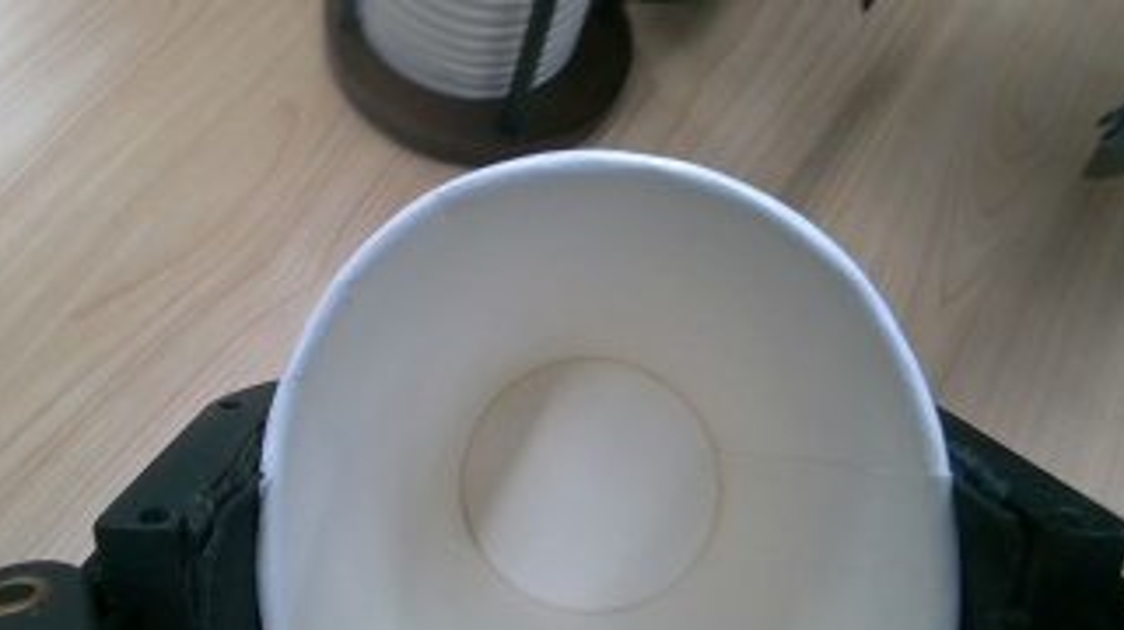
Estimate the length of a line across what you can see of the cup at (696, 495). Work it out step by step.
Physical size ~ 7.2 cm
Edges: (264, 495), (947, 495)
Size in the image = 947 - 264 = 683 px
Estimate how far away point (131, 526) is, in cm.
6.7
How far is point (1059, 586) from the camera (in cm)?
6.9
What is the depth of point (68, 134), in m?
0.24
